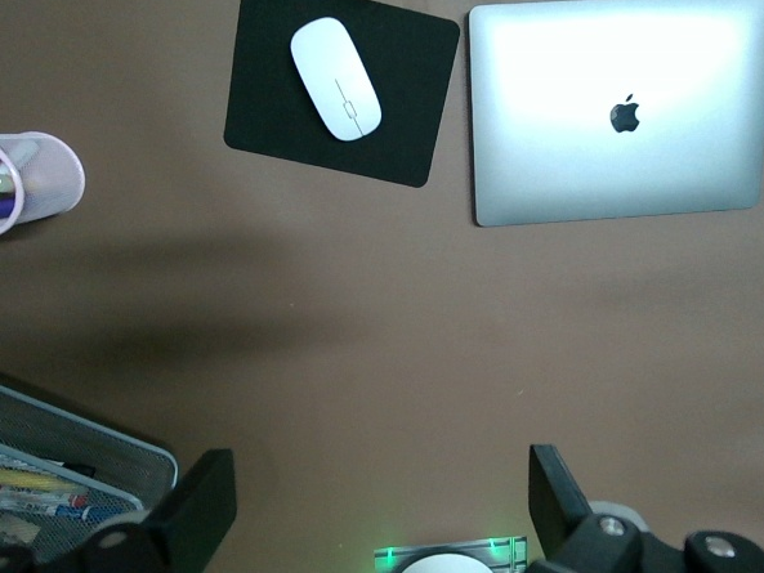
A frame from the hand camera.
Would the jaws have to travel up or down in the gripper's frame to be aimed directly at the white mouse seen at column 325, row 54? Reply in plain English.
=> It's up.
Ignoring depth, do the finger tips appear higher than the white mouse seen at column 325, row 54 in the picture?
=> No.
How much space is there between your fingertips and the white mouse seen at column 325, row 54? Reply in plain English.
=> 0.395 m away.
